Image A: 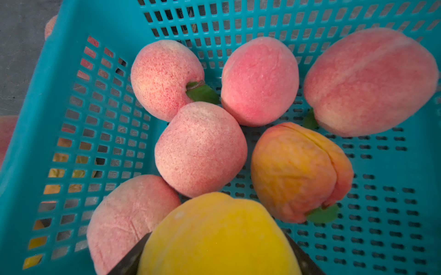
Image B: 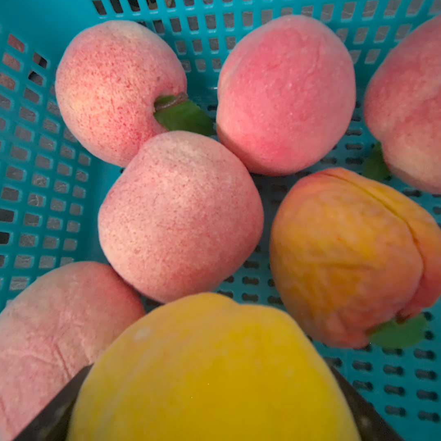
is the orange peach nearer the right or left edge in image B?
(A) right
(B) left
(A)
